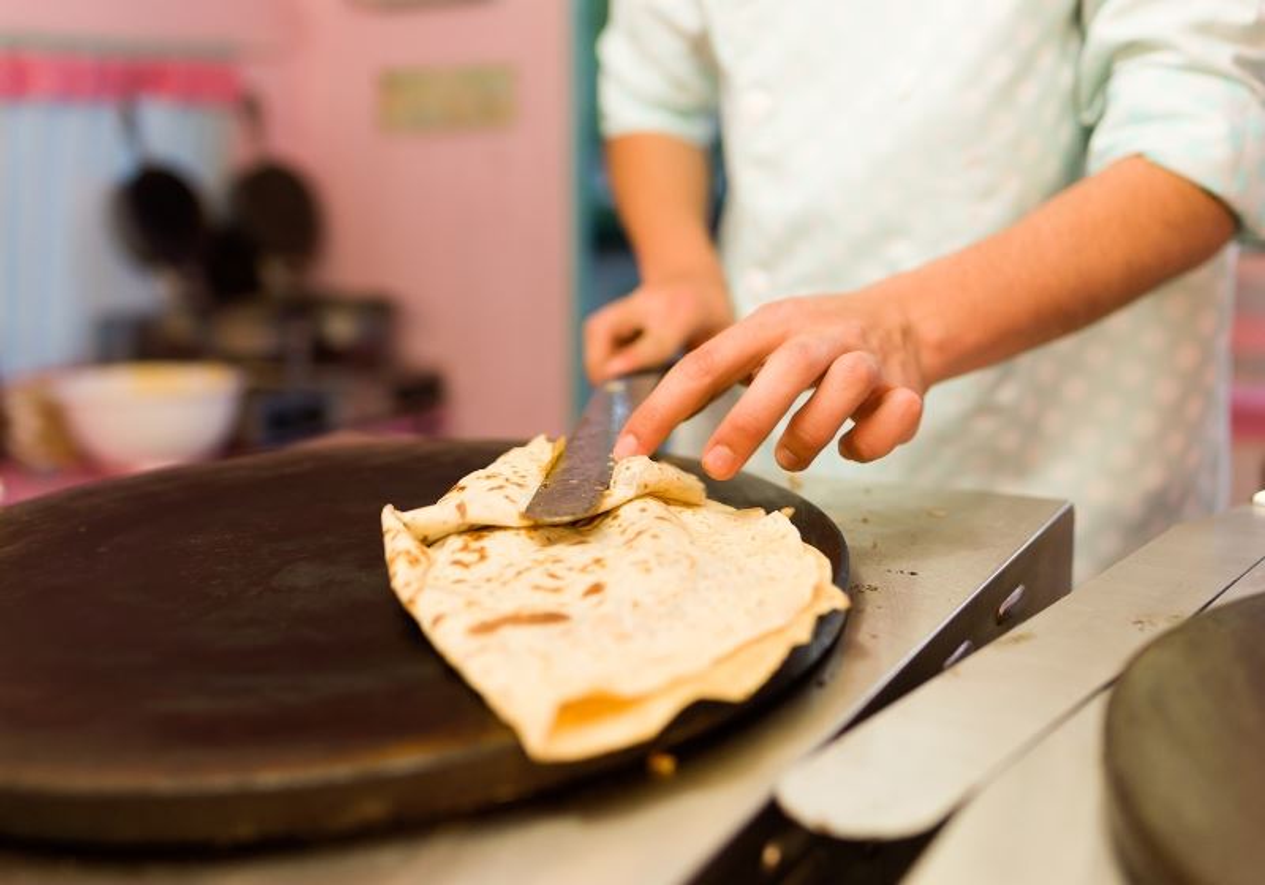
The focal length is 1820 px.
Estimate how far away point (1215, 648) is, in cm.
93.7
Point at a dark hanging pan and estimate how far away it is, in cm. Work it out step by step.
Position in the image: (274, 203)
Edge pixels: (242, 98), (298, 272)
Size in the image = √((298 − 242)² + (272 − 98)²) = 183 px
Physical size ≈ 25.7 cm
Depth = focal length × physical size ÷ size in the image = 1820 × 25.7 ÷ 183 = 255.6 cm
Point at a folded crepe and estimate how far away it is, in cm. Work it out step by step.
Position in the image: (604, 598)
Edge pixels: (392, 585), (842, 607)
Size in the image = √((842 − 392)² + (607 − 585)²) = 451 px
Physical size ≈ 24.2 cm
Depth = focal length × physical size ÷ size in the image = 1820 × 24.2 ÷ 451 = 97.7 cm
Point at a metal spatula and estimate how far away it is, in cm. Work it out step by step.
Position in the image: (590, 451)
Edge pixels: (547, 522), (638, 372)
Size in the image = √((638 − 547)² + (522 − 372)²) = 175 px
Physical size ≈ 10.9 cm
Depth = focal length × physical size ÷ size in the image = 1820 × 10.9 ÷ 175 = 113.4 cm
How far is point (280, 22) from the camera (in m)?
2.49
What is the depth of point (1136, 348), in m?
1.45
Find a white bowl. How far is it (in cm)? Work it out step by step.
Position in the image: (149, 411)
Edge pixels: (64, 414), (239, 406)
Size in the image = √((239 − 64)² + (414 − 406)²) = 175 px
Physical size ≈ 19.2 cm
Depth = focal length × physical size ÷ size in the image = 1820 × 19.2 ÷ 175 = 199.7 cm
